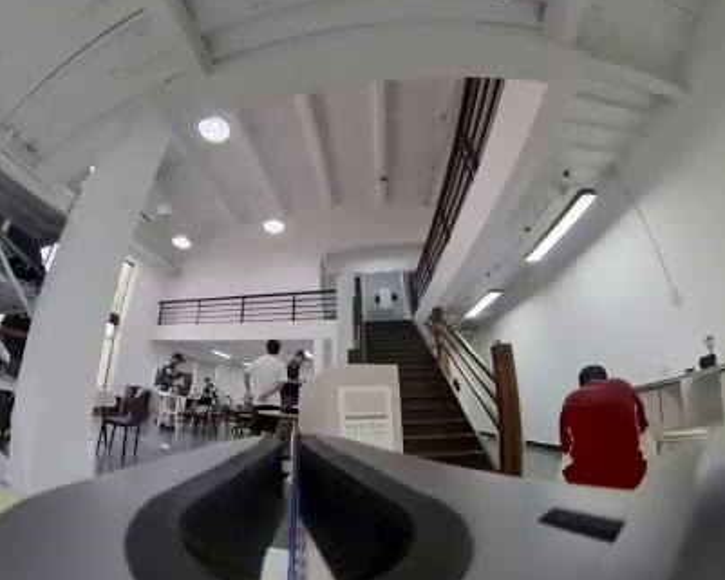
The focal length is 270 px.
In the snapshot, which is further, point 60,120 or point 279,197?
point 279,197

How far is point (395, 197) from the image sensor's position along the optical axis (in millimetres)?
7715

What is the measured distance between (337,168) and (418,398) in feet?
18.42

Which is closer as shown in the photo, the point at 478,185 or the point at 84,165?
the point at 84,165

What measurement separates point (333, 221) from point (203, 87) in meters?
6.52

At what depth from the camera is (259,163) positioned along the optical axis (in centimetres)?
559.4

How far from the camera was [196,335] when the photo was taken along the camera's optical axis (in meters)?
6.24

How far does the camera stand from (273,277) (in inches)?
274.82

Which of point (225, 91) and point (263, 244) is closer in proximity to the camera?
point (225, 91)

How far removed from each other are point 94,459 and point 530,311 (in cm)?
589.4

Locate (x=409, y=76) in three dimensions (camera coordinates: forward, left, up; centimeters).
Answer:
(128.9, -30.6, 112.7)

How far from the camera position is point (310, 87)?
4.203 feet

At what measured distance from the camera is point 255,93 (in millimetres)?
1248

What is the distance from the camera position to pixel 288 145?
18.475 feet

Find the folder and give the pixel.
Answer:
(348,409)

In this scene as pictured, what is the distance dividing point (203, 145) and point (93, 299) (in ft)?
18.45

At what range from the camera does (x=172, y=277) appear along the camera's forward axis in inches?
267.62

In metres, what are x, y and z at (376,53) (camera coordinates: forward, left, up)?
(1.163, -0.139, 1.186)
